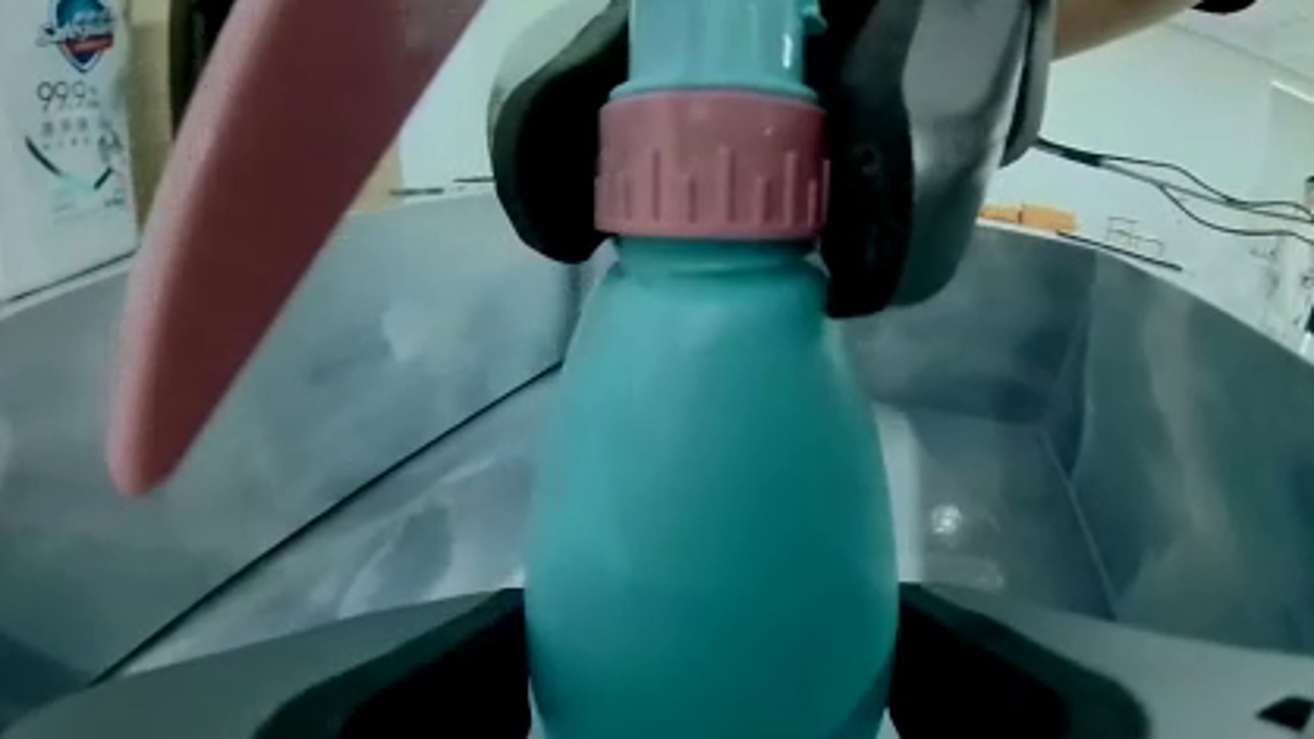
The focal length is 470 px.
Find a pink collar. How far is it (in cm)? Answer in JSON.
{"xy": [708, 168], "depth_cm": 4.0}
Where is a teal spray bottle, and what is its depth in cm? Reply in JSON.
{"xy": [708, 595], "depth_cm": 4.3}
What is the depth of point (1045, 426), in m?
0.271
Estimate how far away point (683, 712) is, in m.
0.046
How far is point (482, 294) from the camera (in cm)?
27.6
